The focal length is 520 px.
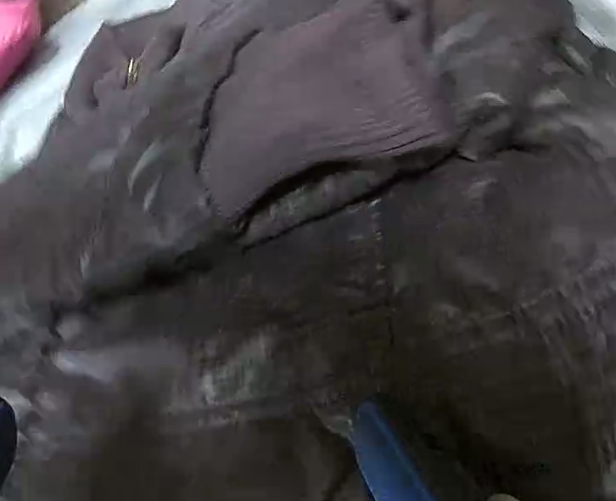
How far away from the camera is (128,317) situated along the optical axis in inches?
7.67

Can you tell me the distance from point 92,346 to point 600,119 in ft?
0.650

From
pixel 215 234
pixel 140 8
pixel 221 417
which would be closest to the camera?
pixel 221 417

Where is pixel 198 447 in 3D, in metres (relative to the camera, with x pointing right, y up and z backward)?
(-0.029, -0.055, -0.136)

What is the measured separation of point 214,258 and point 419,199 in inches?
3.09

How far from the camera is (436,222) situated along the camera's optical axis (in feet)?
0.459

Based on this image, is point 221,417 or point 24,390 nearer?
point 221,417

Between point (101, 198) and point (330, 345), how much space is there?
13.5 cm

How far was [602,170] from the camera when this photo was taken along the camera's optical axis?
116 mm

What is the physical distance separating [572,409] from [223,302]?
0.115 m

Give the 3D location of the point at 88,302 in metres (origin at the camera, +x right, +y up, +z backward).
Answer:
(-0.096, -0.023, -0.215)

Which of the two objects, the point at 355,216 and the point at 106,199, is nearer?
the point at 355,216

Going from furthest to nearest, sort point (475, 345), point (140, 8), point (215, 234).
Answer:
point (140, 8), point (215, 234), point (475, 345)

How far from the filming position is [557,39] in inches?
5.54

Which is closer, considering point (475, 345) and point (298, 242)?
point (475, 345)

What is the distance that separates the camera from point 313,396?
12.9 cm

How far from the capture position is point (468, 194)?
139 millimetres

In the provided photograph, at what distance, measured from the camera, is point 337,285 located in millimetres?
147

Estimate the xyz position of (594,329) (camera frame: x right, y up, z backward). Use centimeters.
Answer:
(6.1, -1.5, -9.7)

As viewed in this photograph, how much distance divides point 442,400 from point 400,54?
108 mm

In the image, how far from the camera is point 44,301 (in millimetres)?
222

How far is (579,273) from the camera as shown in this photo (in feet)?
0.348

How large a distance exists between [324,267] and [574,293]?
0.245 ft
